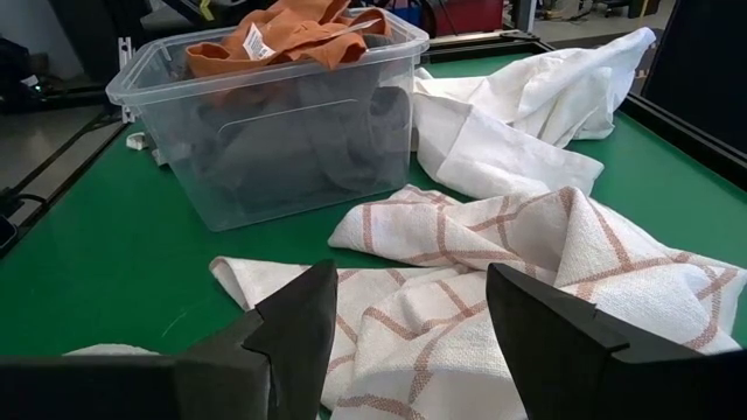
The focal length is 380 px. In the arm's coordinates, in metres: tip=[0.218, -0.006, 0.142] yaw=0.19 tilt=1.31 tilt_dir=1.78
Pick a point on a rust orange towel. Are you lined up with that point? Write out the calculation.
Rust orange towel: pixel (299, 22)
Going straight down, the gripper lands: below the picture
Error right in the picture ≈ -0.072 m
Error up in the picture ≈ 0.283 m
Picture right, in the arm's axes = (cos(yaw), sin(yaw)) = (cos(0.19), sin(0.19)) = (0.982, 0.189)
Picture up, in the arm's axes = (-sin(yaw), cos(yaw)) = (-0.189, 0.982)
Move = error right * picture right + error up * picture up = -0.072 * (0.982, 0.189) + 0.283 * (-0.189, 0.982) = (-0.124, 0.264) m
Target = tip + move = (0.218, -0.006) + (-0.124, 0.264) = (0.094, 0.258) m
Length of the move = sqrt((-0.124)^2 + 0.264^2) = 0.292 m
Lined up (within 0.02 m)? 0.292 >= 0.02, so no
